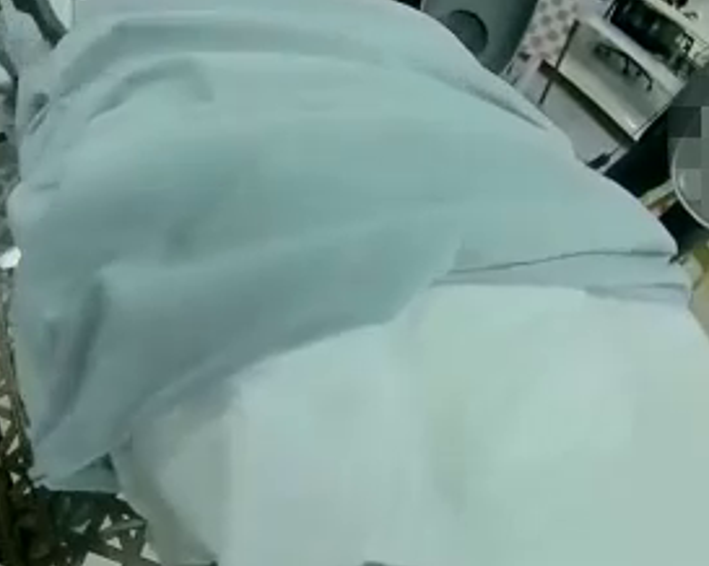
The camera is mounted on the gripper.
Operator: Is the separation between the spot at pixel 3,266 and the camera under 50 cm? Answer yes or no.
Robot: Yes.
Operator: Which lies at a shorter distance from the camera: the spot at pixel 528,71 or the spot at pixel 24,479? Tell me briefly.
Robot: That's the spot at pixel 24,479.
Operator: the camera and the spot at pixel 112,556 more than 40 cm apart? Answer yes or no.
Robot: No.
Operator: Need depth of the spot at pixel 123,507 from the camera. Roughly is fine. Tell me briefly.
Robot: About 18 cm from the camera.
